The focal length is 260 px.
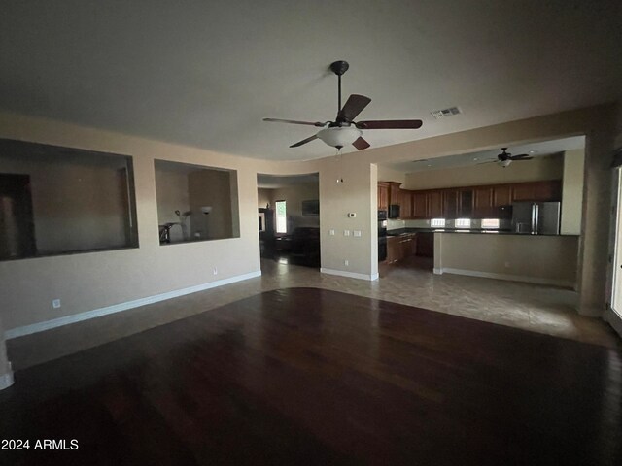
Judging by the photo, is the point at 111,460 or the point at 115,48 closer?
the point at 111,460

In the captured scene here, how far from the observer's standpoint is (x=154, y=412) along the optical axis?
6.24 feet

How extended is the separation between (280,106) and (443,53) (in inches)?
70.8

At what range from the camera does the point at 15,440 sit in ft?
5.53

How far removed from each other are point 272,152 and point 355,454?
518 centimetres

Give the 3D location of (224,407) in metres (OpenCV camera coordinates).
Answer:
(-0.66, 1.33, 1.94)

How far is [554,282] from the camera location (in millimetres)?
5039

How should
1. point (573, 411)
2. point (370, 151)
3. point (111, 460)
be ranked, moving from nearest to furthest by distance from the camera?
point (111, 460) < point (573, 411) < point (370, 151)

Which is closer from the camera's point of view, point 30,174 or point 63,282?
point 63,282

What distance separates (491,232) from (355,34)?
5.63m

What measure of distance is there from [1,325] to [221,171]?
468cm

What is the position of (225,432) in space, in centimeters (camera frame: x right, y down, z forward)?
(-57, 134, 171)

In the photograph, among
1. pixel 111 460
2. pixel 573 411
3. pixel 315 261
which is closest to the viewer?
pixel 111 460

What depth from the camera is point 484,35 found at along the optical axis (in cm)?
197

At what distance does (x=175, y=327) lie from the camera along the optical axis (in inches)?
135

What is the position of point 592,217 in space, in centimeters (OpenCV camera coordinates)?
(386, -21, 350)

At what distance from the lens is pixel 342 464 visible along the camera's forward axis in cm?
147

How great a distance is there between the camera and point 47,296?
352 cm

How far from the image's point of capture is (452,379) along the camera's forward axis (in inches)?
87.0

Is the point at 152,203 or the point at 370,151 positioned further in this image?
the point at 370,151

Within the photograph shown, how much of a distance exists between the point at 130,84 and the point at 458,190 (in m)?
8.39

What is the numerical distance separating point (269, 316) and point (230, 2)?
3411 mm

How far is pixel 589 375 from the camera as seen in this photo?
2227mm
